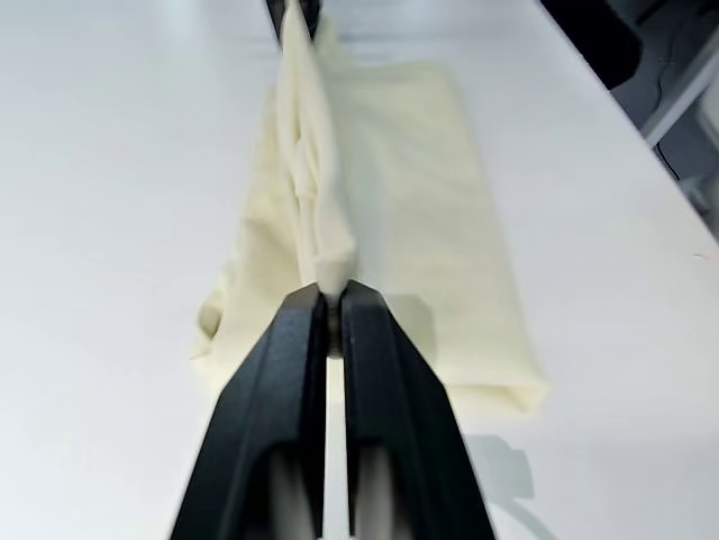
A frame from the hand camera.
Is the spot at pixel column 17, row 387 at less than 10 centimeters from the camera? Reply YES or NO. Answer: NO.
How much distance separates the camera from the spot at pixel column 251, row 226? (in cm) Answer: Approximately 20.3 centimeters.
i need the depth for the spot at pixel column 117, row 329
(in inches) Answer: About 7.0 inches from the camera.
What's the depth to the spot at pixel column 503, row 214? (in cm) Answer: Roughly 21.8 centimeters.
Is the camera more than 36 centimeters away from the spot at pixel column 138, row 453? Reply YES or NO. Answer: NO.
